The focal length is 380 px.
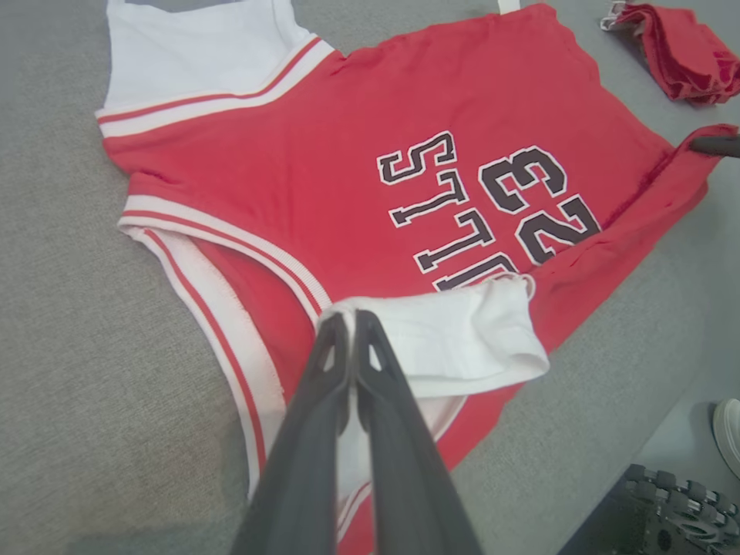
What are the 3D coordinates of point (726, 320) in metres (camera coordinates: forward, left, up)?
(0.326, -0.314, -0.037)

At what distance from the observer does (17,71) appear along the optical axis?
20.9 centimetres

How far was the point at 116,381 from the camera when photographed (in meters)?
0.157

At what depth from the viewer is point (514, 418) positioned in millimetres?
216

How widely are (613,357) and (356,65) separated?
10.61 inches

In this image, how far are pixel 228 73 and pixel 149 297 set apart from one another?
5.82 inches

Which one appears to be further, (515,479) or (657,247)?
(657,247)

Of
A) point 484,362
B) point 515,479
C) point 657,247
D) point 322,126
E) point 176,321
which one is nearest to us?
point 484,362

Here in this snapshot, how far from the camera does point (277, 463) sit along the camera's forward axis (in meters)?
0.060

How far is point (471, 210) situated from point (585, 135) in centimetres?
15.8

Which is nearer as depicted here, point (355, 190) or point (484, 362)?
point (484, 362)

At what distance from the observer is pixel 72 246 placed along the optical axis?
17.3cm

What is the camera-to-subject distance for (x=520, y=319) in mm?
158

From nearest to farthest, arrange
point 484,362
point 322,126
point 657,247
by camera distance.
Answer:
1. point 484,362
2. point 322,126
3. point 657,247

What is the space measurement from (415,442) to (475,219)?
202 mm

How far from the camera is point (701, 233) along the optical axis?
34.9 centimetres

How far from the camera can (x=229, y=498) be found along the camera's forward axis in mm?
154

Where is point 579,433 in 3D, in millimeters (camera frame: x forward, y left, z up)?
(232, -132, -99)

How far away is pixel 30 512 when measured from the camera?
13.1 centimetres

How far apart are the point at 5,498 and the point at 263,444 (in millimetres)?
100

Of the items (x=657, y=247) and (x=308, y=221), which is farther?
(x=657, y=247)

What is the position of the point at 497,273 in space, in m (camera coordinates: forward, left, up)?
(0.235, -0.079, 0.002)

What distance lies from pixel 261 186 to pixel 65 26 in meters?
0.181
